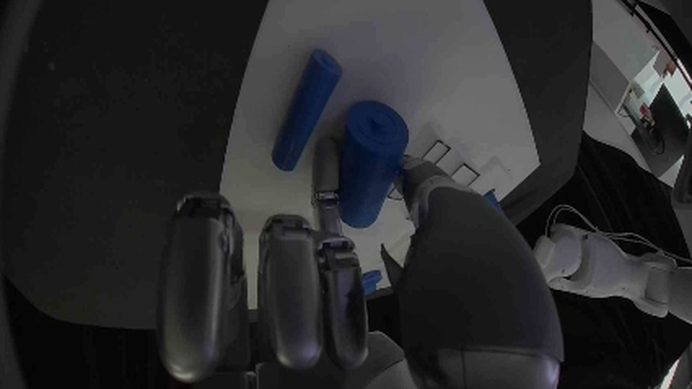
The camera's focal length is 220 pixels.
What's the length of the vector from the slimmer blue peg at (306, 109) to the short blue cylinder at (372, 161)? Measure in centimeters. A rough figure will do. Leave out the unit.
4
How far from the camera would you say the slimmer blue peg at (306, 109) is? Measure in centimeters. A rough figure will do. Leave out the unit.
9
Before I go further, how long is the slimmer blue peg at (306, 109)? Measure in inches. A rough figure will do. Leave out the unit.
2
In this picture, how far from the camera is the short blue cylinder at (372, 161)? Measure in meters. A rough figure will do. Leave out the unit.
0.10
